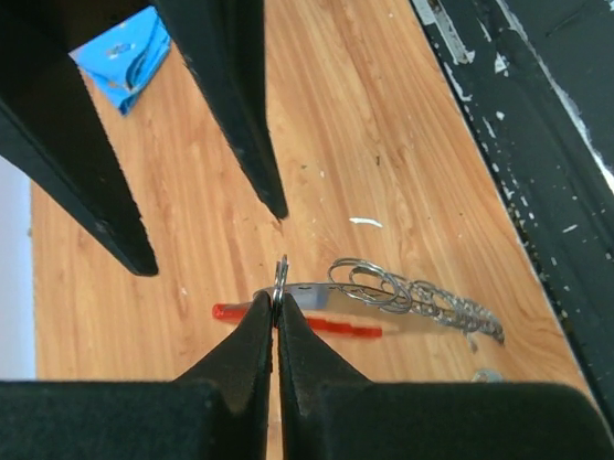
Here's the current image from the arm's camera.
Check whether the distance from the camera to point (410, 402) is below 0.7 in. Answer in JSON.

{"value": false}

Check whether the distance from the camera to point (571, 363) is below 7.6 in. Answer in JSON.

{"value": false}

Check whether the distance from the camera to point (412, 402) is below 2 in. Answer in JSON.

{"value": true}

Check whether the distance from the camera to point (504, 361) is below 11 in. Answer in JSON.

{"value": false}

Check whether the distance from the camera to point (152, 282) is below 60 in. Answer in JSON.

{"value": true}

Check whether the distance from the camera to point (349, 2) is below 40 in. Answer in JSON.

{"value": true}

